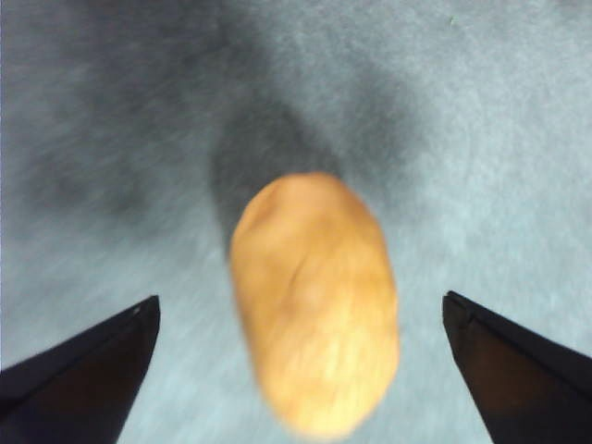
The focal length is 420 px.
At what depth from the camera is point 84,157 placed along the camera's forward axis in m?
0.165

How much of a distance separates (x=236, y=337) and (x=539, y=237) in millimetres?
149

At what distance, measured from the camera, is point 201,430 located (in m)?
0.184

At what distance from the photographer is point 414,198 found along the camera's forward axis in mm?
189

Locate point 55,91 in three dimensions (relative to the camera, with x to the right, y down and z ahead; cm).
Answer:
(-9.4, -5.0, 16.1)

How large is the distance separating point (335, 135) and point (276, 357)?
0.098 m

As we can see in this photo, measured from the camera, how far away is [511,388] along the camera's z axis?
0.099 meters

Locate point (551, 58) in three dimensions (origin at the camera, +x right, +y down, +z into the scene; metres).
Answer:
(0.114, -0.075, 0.193)

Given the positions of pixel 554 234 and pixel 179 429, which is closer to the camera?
pixel 179 429

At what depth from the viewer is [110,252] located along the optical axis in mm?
170

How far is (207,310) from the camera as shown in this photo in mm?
179

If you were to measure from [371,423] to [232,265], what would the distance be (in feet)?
0.367

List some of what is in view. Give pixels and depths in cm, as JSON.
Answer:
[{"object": "potato", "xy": [314, 278], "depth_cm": 12.7}]

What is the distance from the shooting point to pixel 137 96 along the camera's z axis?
16.6 centimetres

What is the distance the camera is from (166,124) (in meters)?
0.169

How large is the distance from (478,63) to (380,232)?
100mm

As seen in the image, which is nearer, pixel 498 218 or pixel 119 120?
pixel 119 120
